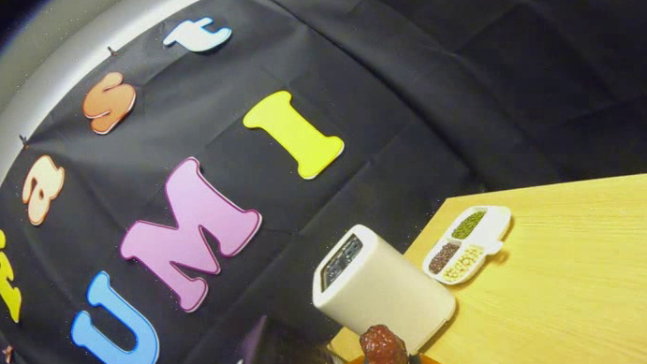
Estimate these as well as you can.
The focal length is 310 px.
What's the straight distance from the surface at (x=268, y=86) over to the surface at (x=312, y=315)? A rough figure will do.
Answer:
Approximately 0.79 meters.
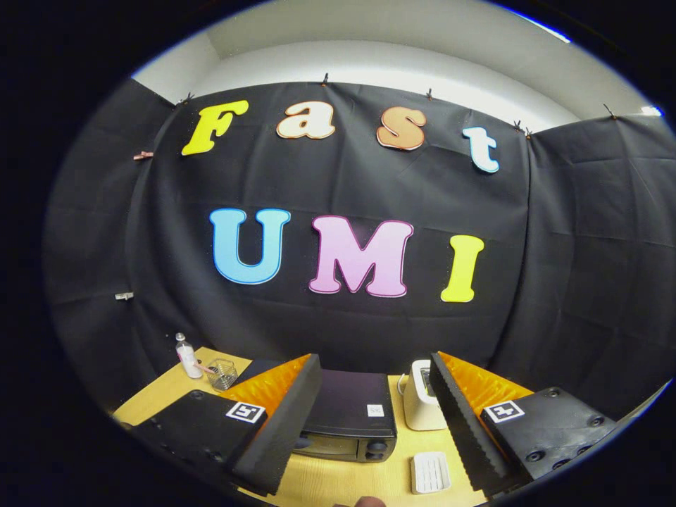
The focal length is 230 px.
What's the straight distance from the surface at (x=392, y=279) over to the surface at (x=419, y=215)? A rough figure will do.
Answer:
Approximately 0.31 meters.
